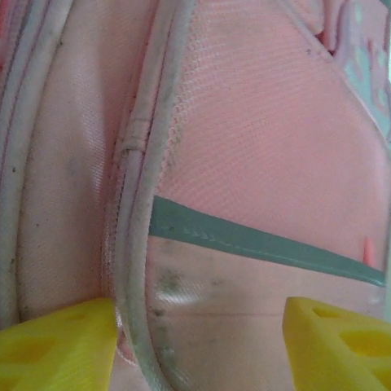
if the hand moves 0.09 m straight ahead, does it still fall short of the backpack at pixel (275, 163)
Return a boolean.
False

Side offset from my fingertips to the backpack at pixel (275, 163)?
Right by 0.030 m

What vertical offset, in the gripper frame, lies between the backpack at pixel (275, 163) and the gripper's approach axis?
Up by 0.027 m

